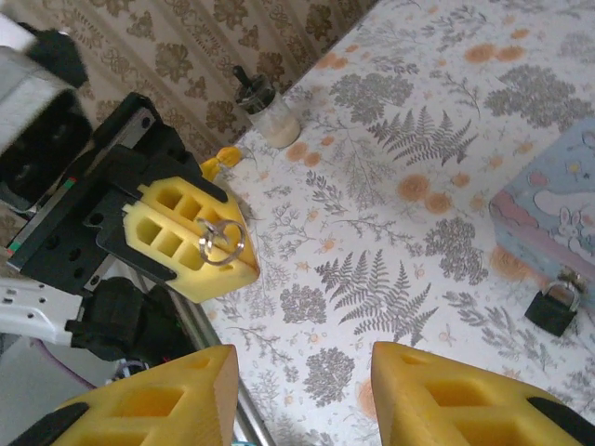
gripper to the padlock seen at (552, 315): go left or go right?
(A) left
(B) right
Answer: (B)
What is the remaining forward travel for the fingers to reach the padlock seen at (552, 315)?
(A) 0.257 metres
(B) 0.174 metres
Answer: (B)
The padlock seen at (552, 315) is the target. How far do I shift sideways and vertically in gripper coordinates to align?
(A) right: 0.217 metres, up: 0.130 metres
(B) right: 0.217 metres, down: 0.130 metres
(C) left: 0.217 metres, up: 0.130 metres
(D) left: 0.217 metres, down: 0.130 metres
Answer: (B)
